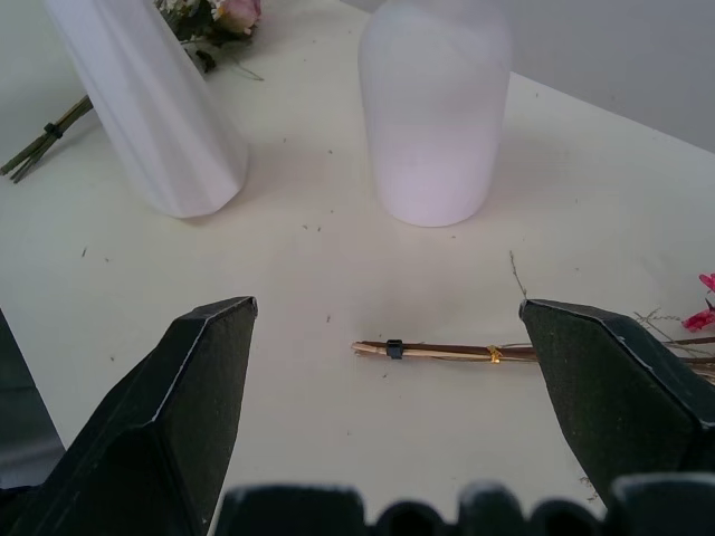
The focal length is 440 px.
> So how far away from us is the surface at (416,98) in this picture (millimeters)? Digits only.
205
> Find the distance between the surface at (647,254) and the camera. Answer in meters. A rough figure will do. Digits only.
0.25
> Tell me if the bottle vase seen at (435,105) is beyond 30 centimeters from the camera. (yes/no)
No.
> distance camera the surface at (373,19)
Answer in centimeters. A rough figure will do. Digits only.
20
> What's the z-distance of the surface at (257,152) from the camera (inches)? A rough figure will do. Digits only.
13
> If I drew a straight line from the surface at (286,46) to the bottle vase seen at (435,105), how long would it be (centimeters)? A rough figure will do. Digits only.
28
